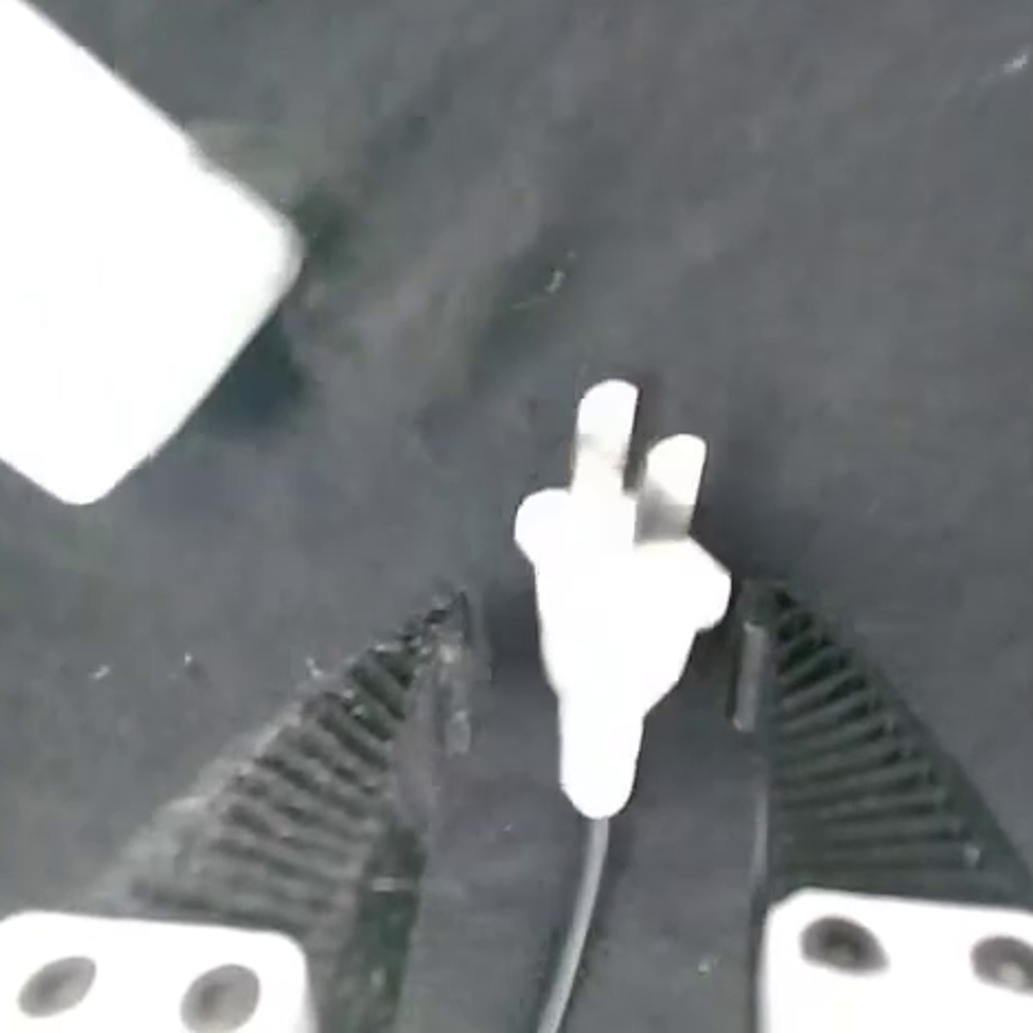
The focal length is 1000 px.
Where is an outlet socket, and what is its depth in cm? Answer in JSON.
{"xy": [56, 263], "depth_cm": 8.8}
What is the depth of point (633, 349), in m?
0.107
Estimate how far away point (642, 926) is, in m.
0.147
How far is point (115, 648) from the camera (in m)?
0.126
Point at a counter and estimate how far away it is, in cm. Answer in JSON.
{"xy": [970, 241], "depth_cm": 10.2}
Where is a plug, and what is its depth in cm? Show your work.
Location: (613, 567)
Edge pixels: (539, 612), (727, 577)
Apparent size = √((727 − 539)² + (612 − 577)²) = 191 px
Physical size ≈ 2.2 cm
Distance = focal length × physical size ÷ apparent size = 1000 × 2.2 ÷ 191 = 11.5 cm
